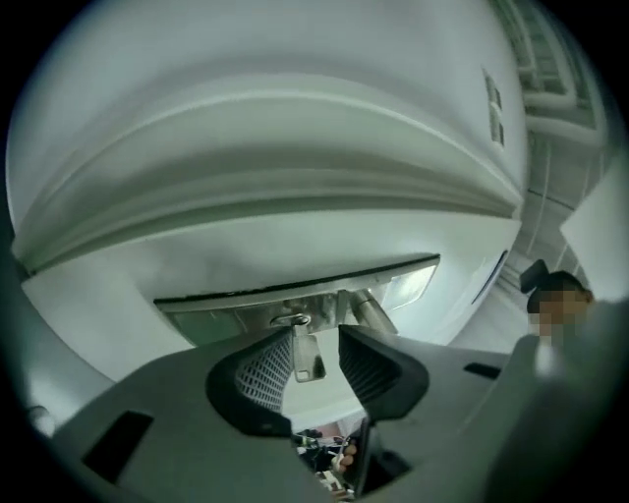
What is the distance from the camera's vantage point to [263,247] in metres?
0.105

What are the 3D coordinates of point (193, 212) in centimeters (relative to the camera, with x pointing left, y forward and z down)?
(8.4, 8.3, -2.7)

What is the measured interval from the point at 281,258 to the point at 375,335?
8.3 cm

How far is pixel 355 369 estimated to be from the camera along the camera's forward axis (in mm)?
75

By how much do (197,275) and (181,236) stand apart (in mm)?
34

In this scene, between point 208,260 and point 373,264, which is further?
point 373,264

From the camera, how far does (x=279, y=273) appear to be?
11.7 centimetres

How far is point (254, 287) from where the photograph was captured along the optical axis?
0.115 m

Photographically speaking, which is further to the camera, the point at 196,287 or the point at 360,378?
the point at 196,287

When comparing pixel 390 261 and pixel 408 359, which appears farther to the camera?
pixel 390 261

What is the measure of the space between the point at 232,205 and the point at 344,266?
0.334 ft

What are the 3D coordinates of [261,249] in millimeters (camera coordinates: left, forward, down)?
(40, 106, -2)

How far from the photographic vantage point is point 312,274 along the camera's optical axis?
0.125 meters

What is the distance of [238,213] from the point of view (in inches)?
3.59

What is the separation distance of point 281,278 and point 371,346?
82mm

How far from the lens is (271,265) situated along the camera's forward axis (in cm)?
11.3

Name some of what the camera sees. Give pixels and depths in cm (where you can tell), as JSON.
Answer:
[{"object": "small silver key", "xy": [307, 355]}, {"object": "door handle", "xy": [370, 310]}, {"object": "metal lock plate", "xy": [246, 312], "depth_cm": 11.5}]

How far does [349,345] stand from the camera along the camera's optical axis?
81mm
